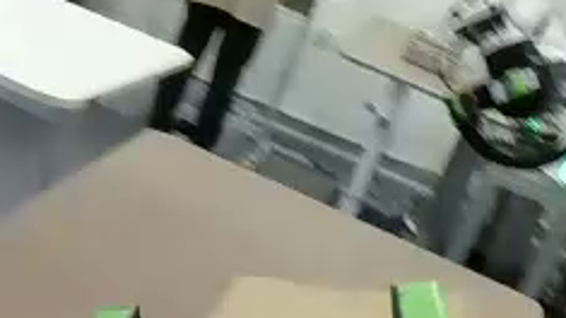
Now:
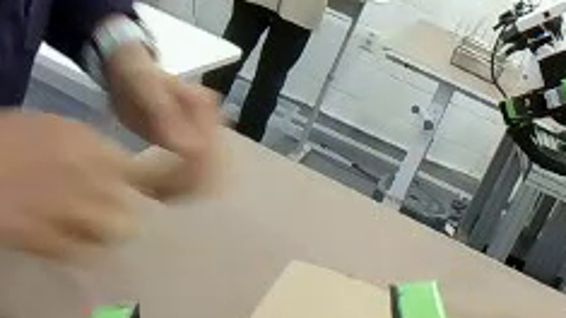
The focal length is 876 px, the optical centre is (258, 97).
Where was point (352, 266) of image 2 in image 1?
[305, 273]
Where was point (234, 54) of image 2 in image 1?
[185, 59]
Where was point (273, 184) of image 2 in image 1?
[228, 190]
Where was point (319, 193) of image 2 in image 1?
[272, 200]
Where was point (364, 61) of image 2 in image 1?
[319, 59]
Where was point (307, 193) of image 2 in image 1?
[260, 200]
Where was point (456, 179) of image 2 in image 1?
[416, 174]
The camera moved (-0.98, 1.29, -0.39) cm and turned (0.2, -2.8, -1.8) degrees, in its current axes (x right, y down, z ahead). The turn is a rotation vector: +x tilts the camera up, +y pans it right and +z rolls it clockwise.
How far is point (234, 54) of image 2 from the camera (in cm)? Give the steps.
Same point in image 1: (185, 59)
Lens distortion: small
Corrected for the turn = (185, 59) rotated by (-0.2, 2.8, 1.8) degrees = (229, 61)
Disparity in y = 61 - 54 = 7 px, too small to triangulate
Estimated depth ~ 162.1 cm
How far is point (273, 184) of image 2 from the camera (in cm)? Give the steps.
Same point in image 1: (228, 190)
Lens distortion: small
Corrected for the turn = (228, 190) rotated by (-0.2, 2.8, 1.8) degrees = (268, 193)
Disparity in y = 193 - 184 = 9 px, too small to triangulate
Estimated depth ~ 109.2 cm
